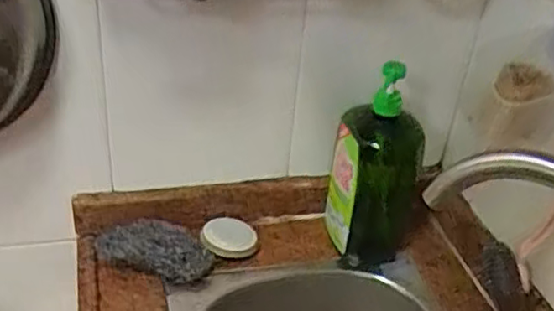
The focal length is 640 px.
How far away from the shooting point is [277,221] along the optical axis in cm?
96.0

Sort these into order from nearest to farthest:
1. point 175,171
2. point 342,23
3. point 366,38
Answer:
point 342,23
point 366,38
point 175,171

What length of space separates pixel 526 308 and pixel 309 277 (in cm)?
28.3

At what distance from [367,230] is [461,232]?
0.141 metres

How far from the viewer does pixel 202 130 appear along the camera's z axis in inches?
49.17

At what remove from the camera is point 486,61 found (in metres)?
0.926

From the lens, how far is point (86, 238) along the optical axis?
0.891 metres

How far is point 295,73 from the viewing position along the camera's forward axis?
1.005m

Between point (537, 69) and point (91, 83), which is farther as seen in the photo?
point (91, 83)

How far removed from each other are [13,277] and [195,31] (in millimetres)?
442

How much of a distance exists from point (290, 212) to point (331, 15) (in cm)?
30.3

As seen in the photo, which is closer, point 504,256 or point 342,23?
point 504,256

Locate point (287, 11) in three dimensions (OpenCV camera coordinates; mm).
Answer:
(13, -174, 774)

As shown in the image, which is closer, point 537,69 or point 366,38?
point 537,69

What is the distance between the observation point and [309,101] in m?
1.121

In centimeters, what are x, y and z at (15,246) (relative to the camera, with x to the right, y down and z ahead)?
(-37.2, 13.0, 91.0)

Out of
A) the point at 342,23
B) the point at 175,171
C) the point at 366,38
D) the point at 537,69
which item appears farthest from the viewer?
the point at 175,171

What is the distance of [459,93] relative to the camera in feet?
3.160

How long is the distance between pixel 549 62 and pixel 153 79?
622mm

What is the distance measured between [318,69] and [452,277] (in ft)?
1.221

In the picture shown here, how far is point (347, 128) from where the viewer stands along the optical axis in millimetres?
828

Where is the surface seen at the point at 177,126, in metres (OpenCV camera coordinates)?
(-0.195, -0.056, 1.255)

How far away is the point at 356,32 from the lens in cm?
91.9
